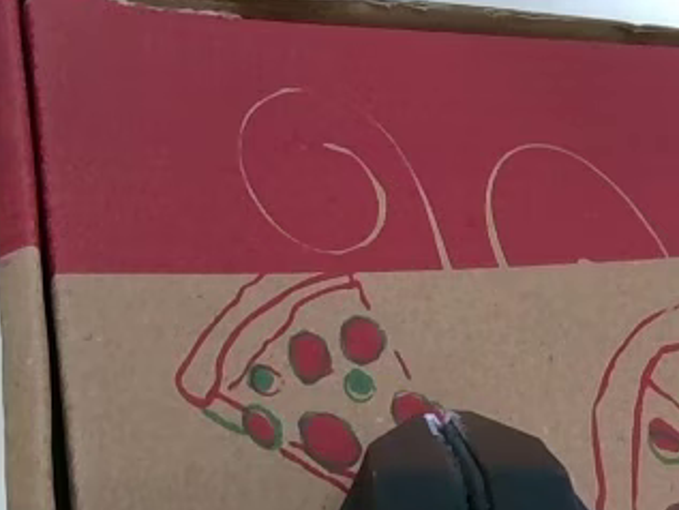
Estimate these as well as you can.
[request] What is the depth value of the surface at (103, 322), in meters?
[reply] 0.101 m or so.
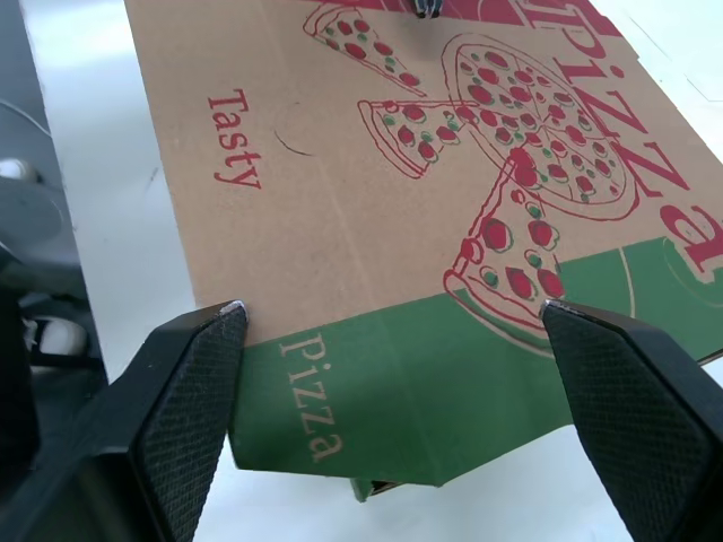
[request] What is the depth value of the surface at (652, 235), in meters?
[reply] 0.175 m or so.
